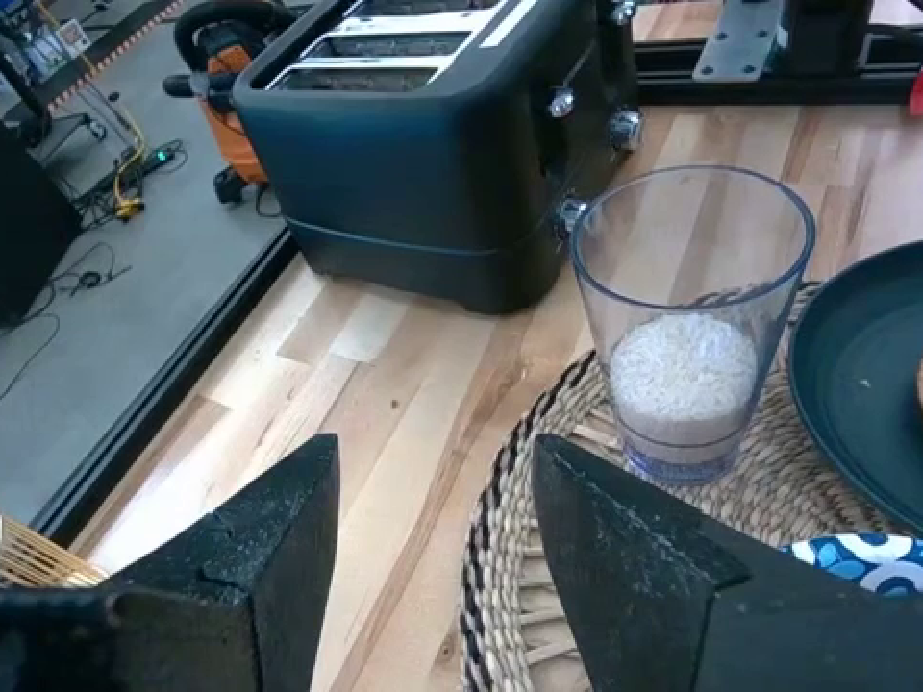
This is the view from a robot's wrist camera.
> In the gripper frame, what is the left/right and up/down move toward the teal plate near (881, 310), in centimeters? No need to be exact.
right 26 centimeters and down 4 centimeters
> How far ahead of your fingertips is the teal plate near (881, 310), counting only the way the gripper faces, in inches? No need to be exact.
9 inches
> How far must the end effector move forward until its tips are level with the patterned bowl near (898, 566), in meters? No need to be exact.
0.10 meters
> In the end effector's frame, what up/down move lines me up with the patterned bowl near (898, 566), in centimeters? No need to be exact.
down 10 centimeters
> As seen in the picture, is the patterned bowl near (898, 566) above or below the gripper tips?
below
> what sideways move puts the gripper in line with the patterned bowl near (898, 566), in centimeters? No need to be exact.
right 19 centimeters
